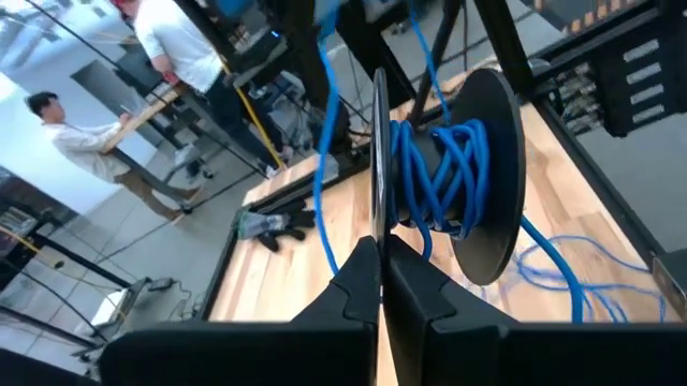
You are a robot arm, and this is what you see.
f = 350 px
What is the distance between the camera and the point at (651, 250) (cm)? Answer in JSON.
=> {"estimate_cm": 35.5}
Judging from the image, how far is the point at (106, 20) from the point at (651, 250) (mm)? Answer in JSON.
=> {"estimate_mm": 5363}
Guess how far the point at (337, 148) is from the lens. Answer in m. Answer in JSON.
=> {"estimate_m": 0.740}
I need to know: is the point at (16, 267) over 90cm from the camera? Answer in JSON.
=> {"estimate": true}
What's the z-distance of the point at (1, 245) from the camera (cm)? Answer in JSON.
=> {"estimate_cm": 209.8}
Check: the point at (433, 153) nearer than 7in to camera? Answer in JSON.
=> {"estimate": true}
